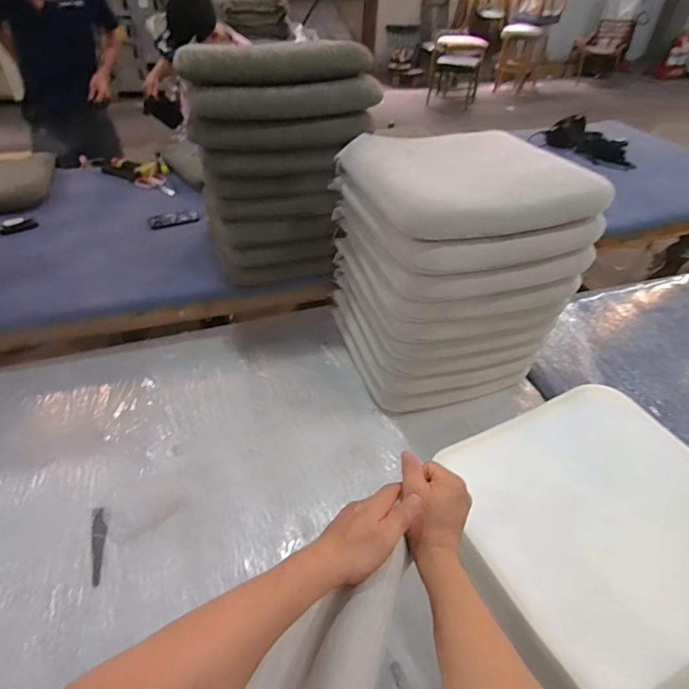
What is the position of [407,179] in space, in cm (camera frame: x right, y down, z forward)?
(11.5, -30.2, 83.3)

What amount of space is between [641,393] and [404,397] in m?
0.64

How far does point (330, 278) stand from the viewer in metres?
1.37

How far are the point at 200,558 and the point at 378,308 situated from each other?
63.1 cm

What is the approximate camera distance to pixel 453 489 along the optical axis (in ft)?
1.77

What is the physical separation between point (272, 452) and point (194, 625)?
2.263 ft

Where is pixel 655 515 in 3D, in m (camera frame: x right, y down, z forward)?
(0.453, 0.249, 0.662)

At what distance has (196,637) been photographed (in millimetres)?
348

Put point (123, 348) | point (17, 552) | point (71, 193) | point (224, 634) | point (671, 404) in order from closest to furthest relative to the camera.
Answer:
point (224, 634)
point (17, 552)
point (671, 404)
point (123, 348)
point (71, 193)

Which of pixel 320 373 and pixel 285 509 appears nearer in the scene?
pixel 285 509

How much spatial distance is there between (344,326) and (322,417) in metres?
0.30

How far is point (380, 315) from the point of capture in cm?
102.9

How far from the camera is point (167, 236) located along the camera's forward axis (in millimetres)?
1511

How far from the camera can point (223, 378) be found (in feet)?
4.03

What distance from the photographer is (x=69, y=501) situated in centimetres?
95.5

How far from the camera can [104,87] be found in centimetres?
195.1

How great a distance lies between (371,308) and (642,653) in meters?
0.78

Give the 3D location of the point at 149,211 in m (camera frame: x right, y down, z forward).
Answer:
(-0.675, -0.461, 1.577)

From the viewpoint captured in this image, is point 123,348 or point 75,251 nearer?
point 123,348

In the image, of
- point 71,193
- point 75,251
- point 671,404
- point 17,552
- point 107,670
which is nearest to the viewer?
point 107,670

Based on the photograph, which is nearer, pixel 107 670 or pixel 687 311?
pixel 107 670

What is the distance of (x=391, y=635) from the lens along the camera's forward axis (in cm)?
78.1

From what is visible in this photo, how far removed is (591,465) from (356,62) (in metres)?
0.96
